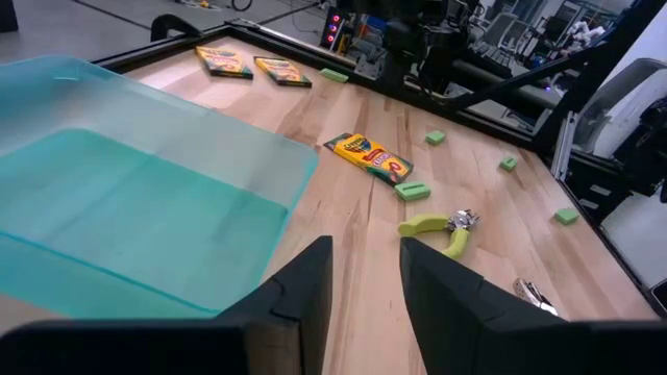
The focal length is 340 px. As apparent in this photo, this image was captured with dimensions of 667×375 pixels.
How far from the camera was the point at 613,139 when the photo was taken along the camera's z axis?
0.737m

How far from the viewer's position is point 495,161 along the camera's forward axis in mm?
470

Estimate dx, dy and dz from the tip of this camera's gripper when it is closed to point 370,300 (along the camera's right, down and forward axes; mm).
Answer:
(14, 59, 129)

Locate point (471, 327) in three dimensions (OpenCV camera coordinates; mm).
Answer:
(25, 25, 61)

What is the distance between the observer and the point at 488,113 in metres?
0.624

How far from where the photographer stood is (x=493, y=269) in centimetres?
30.7

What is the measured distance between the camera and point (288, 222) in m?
0.262

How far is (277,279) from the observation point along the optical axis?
0.074 metres

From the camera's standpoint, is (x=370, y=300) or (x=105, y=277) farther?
(x=370, y=300)

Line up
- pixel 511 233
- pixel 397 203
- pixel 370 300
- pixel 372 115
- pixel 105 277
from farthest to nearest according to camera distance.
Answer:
pixel 372 115, pixel 511 233, pixel 397 203, pixel 370 300, pixel 105 277

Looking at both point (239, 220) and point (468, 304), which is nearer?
point (468, 304)

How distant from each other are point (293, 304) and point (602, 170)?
0.821 m

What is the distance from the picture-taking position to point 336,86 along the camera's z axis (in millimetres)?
484

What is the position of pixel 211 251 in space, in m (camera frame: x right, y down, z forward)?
(-0.082, 0.040, 0.220)

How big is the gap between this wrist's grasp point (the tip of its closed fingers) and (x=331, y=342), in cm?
12.3

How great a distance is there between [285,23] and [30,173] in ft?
9.990

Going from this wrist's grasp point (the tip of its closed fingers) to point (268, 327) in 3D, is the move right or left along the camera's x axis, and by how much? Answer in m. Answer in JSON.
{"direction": "left", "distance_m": 0.019}

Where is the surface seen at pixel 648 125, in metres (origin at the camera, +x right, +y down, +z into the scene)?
(0.656, -0.137, 0.701)

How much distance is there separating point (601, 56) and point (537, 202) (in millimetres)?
372

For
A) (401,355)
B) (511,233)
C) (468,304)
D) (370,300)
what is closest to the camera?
(468,304)

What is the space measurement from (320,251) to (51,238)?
0.188 m

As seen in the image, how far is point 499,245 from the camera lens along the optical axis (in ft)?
1.102

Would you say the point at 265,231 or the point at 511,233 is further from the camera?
the point at 511,233

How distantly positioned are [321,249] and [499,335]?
5.1cm

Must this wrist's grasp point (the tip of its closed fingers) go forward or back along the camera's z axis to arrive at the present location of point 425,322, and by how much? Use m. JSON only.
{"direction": "back", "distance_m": 0.026}

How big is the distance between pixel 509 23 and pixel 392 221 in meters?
3.961

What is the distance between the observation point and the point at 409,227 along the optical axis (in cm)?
29.7
